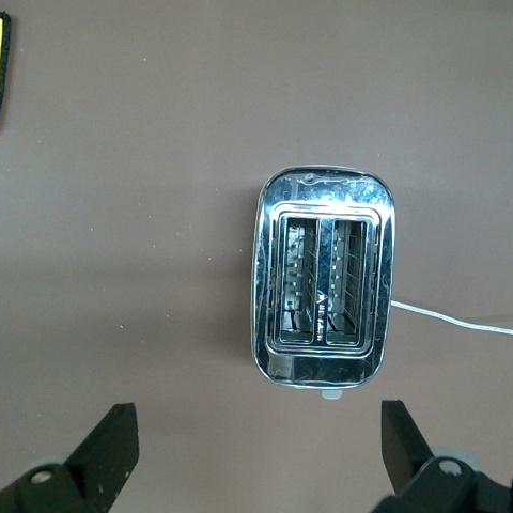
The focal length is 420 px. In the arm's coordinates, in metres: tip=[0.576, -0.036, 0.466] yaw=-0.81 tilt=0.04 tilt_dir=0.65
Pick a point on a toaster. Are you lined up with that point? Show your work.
Toaster: at (326, 280)
Where the gripper would land: (273, 290)
Offset right in the picture: about 0.058 m
Offset up in the picture: about 0.011 m
Picture right, in the arm's axes = (cos(yaw), sin(yaw)) = (cos(-0.81), sin(-0.81)) = (0.689, -0.724)
Picture up, in the arm's axes = (-sin(yaw), cos(yaw)) = (0.724, 0.689)
Move = offset right * picture right + offset up * picture up = 0.058 * (0.689, -0.724) + 0.011 * (0.724, 0.689) = (0.048, -0.034) m
Goal = tip + move = (0.576, -0.036) + (0.048, -0.034) = (0.624, -0.070) m
Length of the move = sqrt(0.048^2 + (-0.034)^2) = 0.059 m
Lined up (within 0.02 m)? 0.059 >= 0.02, so no
